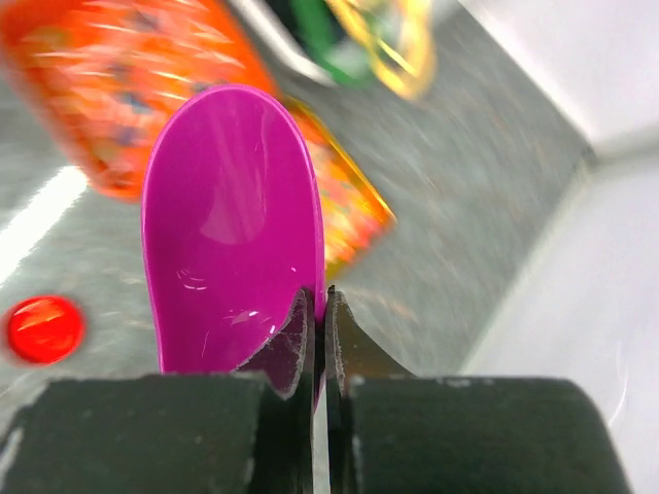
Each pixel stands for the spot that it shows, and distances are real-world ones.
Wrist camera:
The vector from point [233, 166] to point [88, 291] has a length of 34.0 cm.
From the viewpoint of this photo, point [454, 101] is 51.9 cm away.
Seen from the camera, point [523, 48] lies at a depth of 53.7 cm.
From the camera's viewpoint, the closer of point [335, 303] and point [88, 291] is point [335, 303].
